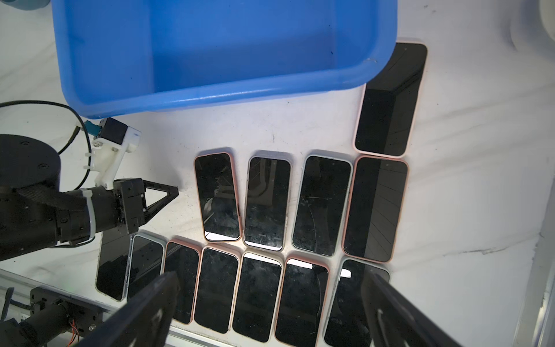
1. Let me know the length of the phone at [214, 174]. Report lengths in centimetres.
14.6 cm
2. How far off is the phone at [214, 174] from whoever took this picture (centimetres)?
34.4 cm
